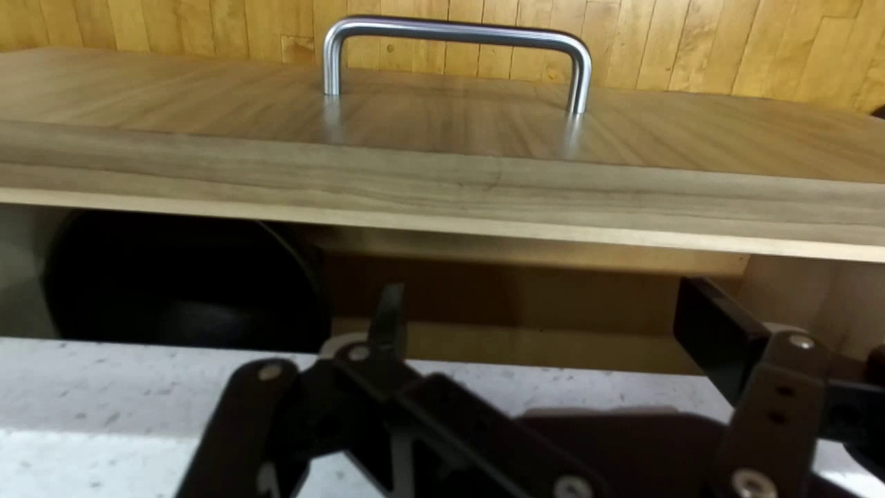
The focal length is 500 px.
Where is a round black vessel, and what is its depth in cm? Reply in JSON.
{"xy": [187, 283], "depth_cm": 22.2}
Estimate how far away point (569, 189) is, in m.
0.15
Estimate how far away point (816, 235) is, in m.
0.15
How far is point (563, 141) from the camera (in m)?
0.16
